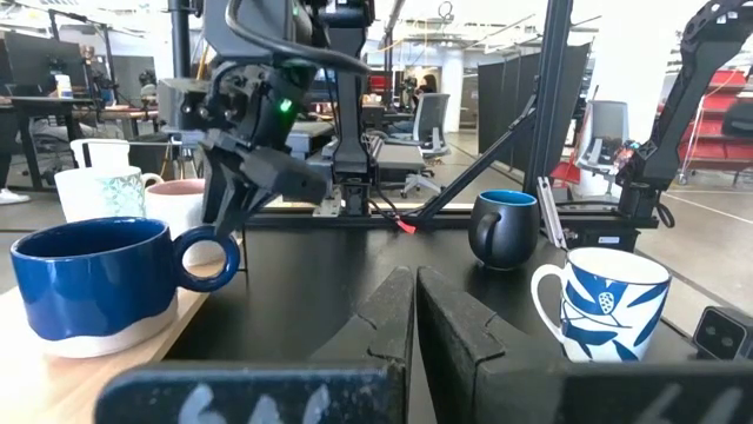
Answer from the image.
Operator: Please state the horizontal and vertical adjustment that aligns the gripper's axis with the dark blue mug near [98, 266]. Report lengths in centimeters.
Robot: 21.7 cm to the left, 7.4 cm down.
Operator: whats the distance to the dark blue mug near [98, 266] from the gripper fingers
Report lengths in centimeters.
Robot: 27.4 cm.
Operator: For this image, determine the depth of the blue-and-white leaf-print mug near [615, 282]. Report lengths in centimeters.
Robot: 31.2 cm.
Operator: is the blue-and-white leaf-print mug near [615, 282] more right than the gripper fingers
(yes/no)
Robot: Yes.
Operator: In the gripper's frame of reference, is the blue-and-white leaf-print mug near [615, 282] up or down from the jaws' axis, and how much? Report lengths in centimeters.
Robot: 10.3 cm down.
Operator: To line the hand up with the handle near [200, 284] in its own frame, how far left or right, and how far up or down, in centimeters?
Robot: 18.1 cm to the left, 12.8 cm down.
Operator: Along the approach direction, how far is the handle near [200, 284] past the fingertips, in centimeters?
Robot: 21.8 cm.
